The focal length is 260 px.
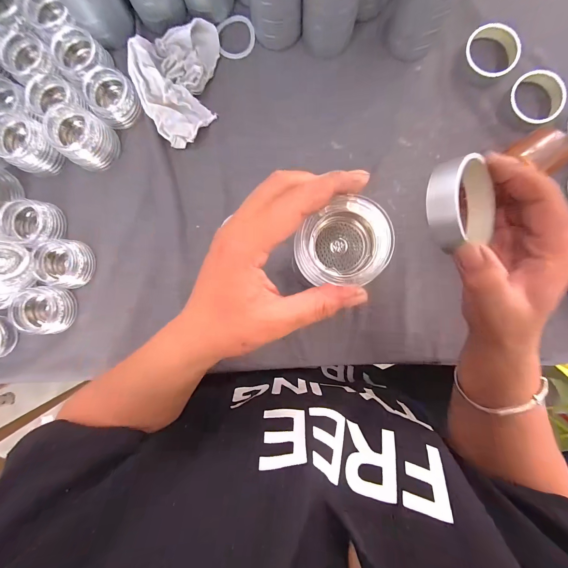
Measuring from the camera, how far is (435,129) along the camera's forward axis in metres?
0.342

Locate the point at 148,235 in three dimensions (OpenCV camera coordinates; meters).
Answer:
(-0.181, -0.065, 0.353)

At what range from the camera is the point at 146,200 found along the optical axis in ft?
1.168

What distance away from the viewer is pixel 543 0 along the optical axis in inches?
13.12

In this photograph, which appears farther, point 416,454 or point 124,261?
point 124,261

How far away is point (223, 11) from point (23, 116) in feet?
0.931

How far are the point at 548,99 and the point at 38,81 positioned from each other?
64.2 centimetres

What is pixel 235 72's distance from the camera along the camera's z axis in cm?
34.9

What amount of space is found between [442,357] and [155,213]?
0.427 m

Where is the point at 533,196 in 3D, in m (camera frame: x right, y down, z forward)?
(0.168, -0.059, 0.177)

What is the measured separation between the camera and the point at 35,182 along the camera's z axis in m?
0.355

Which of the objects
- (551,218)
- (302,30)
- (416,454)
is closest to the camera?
(551,218)

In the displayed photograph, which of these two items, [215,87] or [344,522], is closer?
[344,522]

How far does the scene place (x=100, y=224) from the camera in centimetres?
35.6

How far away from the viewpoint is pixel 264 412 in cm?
24.9

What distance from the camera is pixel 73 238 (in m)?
0.362

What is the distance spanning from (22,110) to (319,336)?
18.66 inches

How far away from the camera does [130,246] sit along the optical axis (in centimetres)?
35.0

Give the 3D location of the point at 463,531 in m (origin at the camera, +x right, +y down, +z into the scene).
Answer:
(0.129, 0.178, 0.190)

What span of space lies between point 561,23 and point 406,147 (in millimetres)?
244

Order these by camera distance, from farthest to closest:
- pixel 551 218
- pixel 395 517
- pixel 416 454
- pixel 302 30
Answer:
pixel 302 30
pixel 416 454
pixel 395 517
pixel 551 218

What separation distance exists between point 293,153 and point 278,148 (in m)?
0.023

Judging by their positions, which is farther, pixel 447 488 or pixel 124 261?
pixel 124 261
